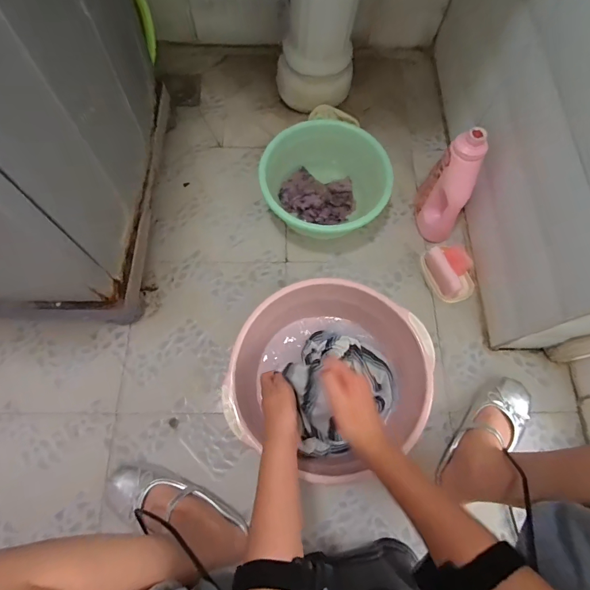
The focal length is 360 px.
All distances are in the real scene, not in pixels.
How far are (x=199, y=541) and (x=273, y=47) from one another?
1.059 m

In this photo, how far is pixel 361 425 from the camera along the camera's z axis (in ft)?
1.309

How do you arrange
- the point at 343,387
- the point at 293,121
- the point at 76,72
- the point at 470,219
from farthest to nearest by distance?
the point at 293,121 → the point at 470,219 → the point at 76,72 → the point at 343,387

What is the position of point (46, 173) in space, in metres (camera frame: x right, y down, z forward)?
(-0.284, -0.138, 0.410)

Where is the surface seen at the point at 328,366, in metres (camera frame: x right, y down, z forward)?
(0.040, 0.086, 0.429)

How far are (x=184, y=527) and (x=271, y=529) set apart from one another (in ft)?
0.687

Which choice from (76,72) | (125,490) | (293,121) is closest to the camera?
(76,72)

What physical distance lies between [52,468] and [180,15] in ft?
3.478

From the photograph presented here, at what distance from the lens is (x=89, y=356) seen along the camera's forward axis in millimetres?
677

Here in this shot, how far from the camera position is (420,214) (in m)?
0.779

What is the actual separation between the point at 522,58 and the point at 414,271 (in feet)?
1.349

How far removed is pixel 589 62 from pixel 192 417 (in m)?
0.806

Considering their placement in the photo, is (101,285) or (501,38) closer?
(101,285)

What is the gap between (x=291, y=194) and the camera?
793 mm

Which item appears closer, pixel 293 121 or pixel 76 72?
pixel 76 72

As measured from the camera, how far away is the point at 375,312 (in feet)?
2.027

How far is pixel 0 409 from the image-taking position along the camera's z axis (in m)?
0.647

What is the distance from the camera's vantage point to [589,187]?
0.485 metres

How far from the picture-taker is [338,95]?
0.880 metres

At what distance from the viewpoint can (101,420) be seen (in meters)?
0.641

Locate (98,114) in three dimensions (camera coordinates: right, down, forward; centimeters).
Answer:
(-28.9, -26.6, 52.7)

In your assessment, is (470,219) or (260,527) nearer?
(260,527)

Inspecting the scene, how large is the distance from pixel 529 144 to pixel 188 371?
0.720m
